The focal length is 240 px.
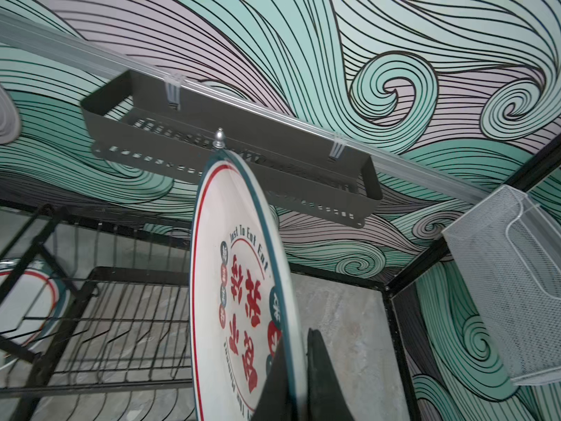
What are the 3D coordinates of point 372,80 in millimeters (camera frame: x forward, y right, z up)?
(367, 148, 194)

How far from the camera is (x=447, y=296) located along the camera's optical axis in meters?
0.57

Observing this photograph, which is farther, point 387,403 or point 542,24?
point 387,403

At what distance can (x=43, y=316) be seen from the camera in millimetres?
457

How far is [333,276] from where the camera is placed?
2.367ft

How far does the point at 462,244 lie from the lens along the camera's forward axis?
0.46 metres

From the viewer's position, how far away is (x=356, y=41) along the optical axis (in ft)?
1.10

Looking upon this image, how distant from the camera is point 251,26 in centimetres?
33.4

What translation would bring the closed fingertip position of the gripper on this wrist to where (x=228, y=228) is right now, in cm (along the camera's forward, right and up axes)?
(7.8, -4.4, 3.8)

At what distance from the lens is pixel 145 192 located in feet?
1.86

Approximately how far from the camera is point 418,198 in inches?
20.64

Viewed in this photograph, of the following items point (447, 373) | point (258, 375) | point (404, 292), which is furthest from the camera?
point (404, 292)

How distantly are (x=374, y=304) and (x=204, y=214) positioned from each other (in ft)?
2.22

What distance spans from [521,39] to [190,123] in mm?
508

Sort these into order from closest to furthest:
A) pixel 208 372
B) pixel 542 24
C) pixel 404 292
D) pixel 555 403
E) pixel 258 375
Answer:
pixel 258 375, pixel 208 372, pixel 542 24, pixel 555 403, pixel 404 292

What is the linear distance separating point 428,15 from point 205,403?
1.578 ft

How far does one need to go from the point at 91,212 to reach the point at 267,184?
52.2cm

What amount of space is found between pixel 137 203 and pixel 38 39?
1.022ft

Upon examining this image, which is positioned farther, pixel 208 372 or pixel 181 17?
pixel 181 17

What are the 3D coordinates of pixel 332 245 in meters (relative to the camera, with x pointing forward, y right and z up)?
(0.657, 0.151, -0.091)

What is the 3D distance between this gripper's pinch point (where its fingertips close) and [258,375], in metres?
0.07

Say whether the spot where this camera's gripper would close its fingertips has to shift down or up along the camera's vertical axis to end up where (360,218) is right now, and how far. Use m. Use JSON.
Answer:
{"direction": "up", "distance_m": 0.038}

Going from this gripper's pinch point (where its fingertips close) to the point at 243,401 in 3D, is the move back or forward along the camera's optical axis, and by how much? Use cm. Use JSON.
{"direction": "forward", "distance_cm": 6.3}

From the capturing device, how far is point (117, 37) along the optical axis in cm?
35.6

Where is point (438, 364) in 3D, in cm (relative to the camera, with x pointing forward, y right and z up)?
(54.9, 38.4, -34.7)

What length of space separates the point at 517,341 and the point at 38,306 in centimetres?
81.9
